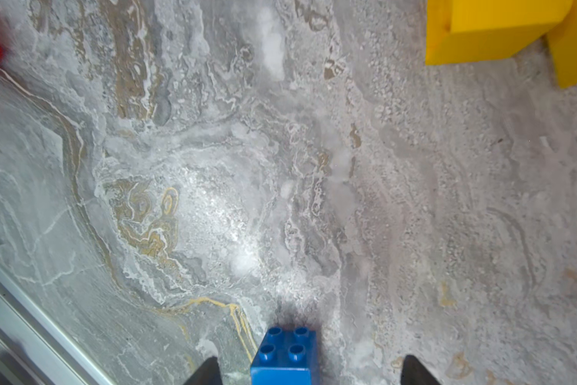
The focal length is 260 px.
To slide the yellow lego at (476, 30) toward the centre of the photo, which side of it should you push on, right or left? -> right
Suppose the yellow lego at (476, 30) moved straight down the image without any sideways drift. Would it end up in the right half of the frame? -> yes
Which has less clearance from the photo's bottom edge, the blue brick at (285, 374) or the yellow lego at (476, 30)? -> the blue brick
